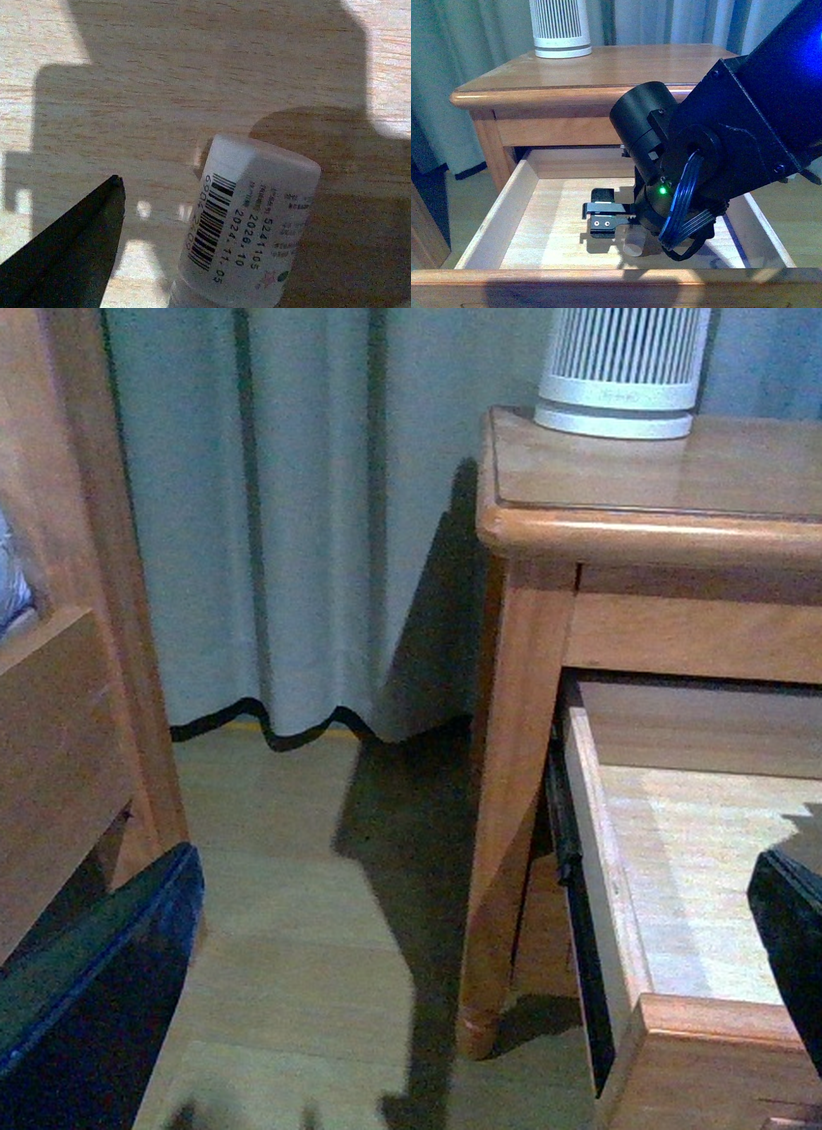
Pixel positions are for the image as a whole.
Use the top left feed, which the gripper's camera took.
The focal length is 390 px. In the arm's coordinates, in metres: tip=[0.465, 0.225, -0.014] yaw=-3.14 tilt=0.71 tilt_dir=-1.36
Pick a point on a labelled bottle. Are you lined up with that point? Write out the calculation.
Labelled bottle: pixel (246, 226)
Spot straight below the gripper: (267, 191)
Error right in the image ≈ -0.004 m
Error up in the image ≈ -0.007 m
Image right, in the arm's axes = (cos(yaw), sin(yaw)) = (cos(-3.14), sin(-3.14)) = (-1.000, -0.002)
Image up, in the arm's axes = (-sin(yaw), cos(yaw)) = (0.002, -1.000)
Move = error right * image right + error up * image up = -0.004 * (-1.000, -0.002) + (-0.007) * (0.002, -1.000) = (0.004, 0.007) m
Goal = tip + move = (0.465, 0.225) + (0.004, 0.007) = (0.469, 0.232) m
Distance to move = sqrt(0.004^2 + 0.007^2) = 0.008 m
Lined up (within 0.02 m)? 0.008 < 0.02, so yes
